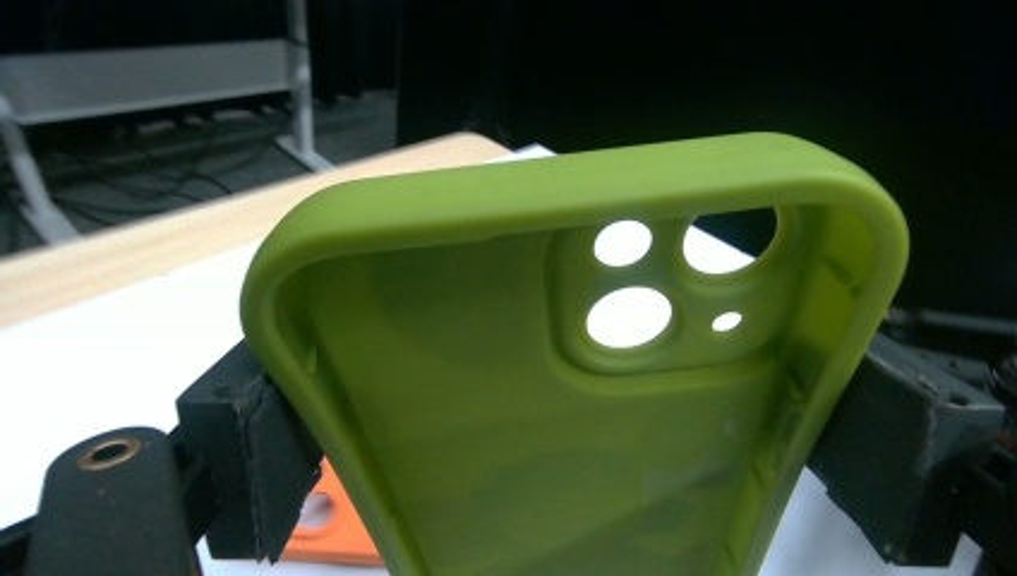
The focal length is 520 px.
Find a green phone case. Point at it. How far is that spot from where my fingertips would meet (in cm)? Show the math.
Where the fingertips would meet: pixel (552, 322), depth: about 11.4 cm
Green phone case: pixel (576, 397), depth: about 7.9 cm
Ahead = object depth - fingertip depth = 7.9 - 11.4 = -3.5 cm
Right of the fingertips: about 0.1 cm
Down from the fingertips: about 0.9 cm
Straight-line distance = sqrt(ahead^2 + right^2 + down^2) = sqrt((-3.5)^2 + 0.1^2 + 0.9^2) = 3.6 cm
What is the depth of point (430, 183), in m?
0.059
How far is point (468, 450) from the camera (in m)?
0.085
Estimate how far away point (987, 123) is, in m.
0.618
